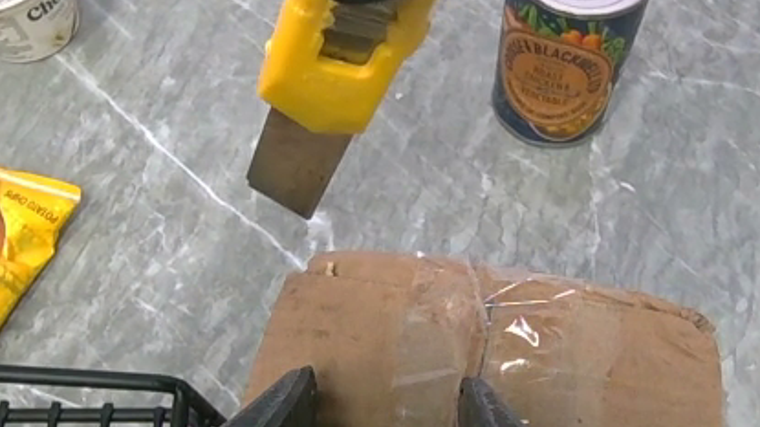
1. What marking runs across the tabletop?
It has pale, marble-like veins running across it.
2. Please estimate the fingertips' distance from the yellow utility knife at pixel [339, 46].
About 68 millimetres
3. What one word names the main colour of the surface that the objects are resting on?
Grey
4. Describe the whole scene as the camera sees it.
A taped brown cardboard box sits between dark gripper fingers at the bottom of the view, with a yellow-handled blade above it. Around it are a food can with a vegetable label, part of another container, a yellow bag of potato chips and the corner of a black basket. Everything is on a grey, marble-look surface.
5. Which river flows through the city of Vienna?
The Danube
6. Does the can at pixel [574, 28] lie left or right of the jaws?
Right
